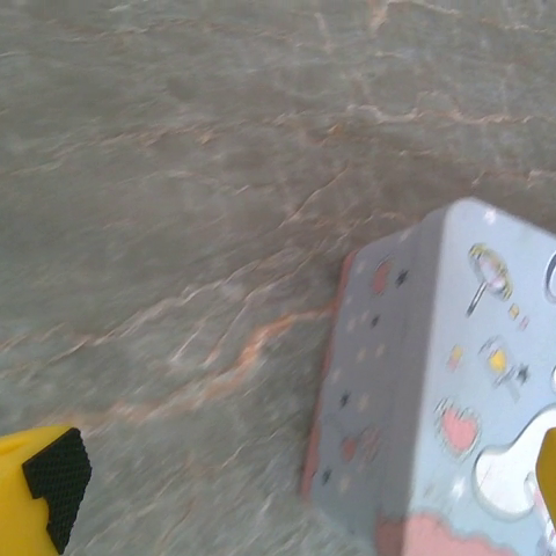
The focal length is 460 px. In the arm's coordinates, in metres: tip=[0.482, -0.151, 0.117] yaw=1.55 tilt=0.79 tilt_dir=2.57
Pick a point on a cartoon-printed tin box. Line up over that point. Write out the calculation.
Cartoon-printed tin box: at (487, 335)
Going straight down, the gripper lands at: (197, 410)
Error right in the image ≈ 0.078 m
Error up in the image ≈ 0.027 m
Image right, in the arm's axes = (cos(yaw), sin(yaw)) = (cos(1.55), sin(1.55)) = (0.021, 1.000)
Image up, in the arm's axes = (-sin(yaw), cos(yaw)) = (-1.000, 0.021)
Move = error right * image right + error up * image up = 0.078 * (0.021, 1.000) + 0.027 * (-1.000, 0.021) = (-0.025, 0.079) m
Goal = tip + move = (0.482, -0.151) + (-0.025, 0.079) = (0.457, -0.072) m
Length of the move = sqrt((-0.025)^2 + 0.079^2) = 0.083 m
Already lined up (within 0.02 m)? 0.083 >= 0.02, so no
